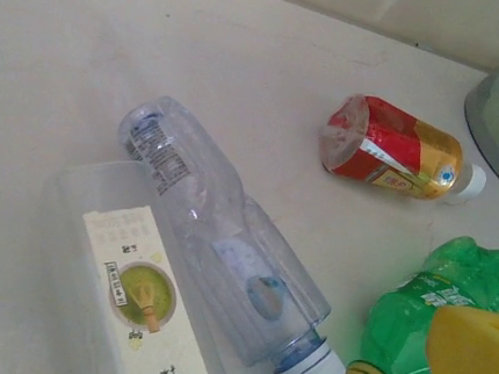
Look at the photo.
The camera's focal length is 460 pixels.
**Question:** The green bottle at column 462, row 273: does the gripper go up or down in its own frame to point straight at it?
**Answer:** down

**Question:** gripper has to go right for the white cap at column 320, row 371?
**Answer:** Yes.

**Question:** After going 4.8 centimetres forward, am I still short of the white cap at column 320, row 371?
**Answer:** Yes.

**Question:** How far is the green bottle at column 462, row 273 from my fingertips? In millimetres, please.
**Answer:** 253

